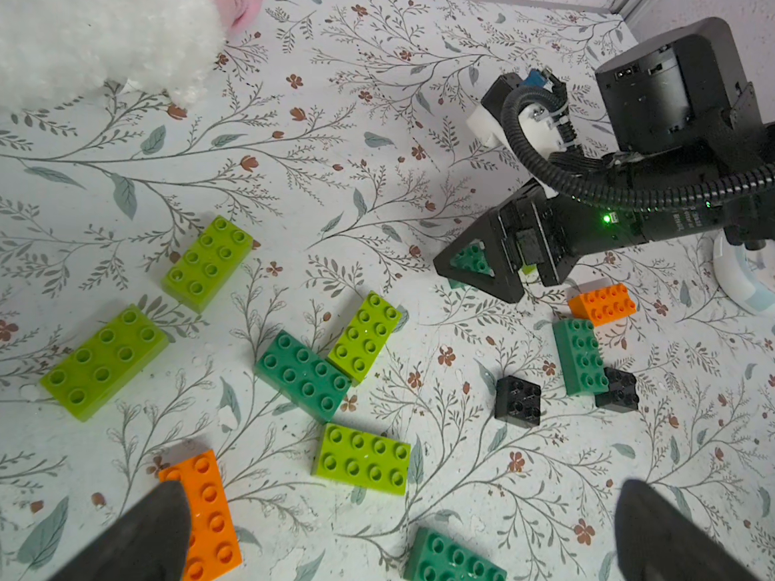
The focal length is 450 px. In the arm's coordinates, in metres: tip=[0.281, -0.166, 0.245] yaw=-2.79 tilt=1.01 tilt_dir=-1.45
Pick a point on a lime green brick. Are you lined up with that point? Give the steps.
Lime green brick: at (207, 265)
Where the gripper would land, going straight down: (282, 508)
Error right in the picture: about -0.074 m
Error up in the picture: about 0.144 m
Picture right, in the arm's axes = (cos(yaw), sin(yaw)) = (cos(-2.79), sin(-2.79)) = (-0.939, -0.344)
Picture up, in the arm's axes = (-sin(yaw), cos(yaw)) = (0.344, -0.939)
Move = error right * picture right + error up * picture up = -0.074 * (-0.939, -0.344) + 0.144 * (0.344, -0.939) = (0.119, -0.110) m
Goal = tip + move = (0.281, -0.166) + (0.119, -0.110) = (0.400, -0.276) m
Distance to move = sqrt(0.119^2 + (-0.110)^2) = 0.162 m
Lined up (within 0.02 m)? 0.162 >= 0.02, so no
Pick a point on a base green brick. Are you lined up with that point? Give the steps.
Base green brick: at (122, 348)
Where the gripper would land, going straight down: (282, 508)
Error right in the picture: about -0.112 m
Error up in the picture: about 0.084 m
Picture right, in the arm's axes = (cos(yaw), sin(yaw)) = (cos(-2.79), sin(-2.79)) = (-0.939, -0.344)
Picture up, in the arm's axes = (-sin(yaw), cos(yaw)) = (0.344, -0.939)
Move = error right * picture right + error up * picture up = -0.112 * (-0.939, -0.344) + 0.084 * (0.344, -0.939) = (0.134, -0.040) m
Goal = tip + move = (0.281, -0.166) + (0.134, -0.040) = (0.415, -0.206) m
Distance to move = sqrt(0.134^2 + (-0.040)^2) = 0.140 m
Lined up (within 0.02 m)? 0.140 >= 0.02, so no
